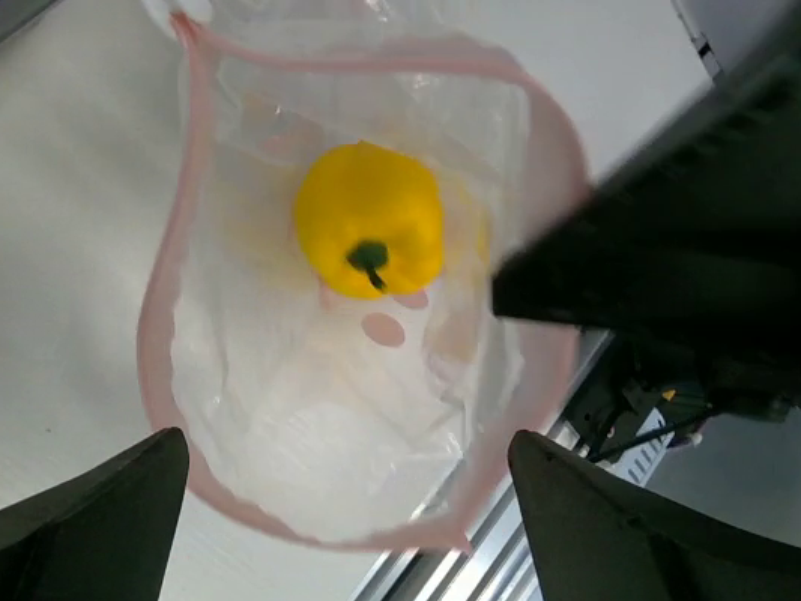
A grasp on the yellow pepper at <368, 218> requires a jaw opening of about 8.2 centimeters.
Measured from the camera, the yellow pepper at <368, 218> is 29.8 centimeters away.
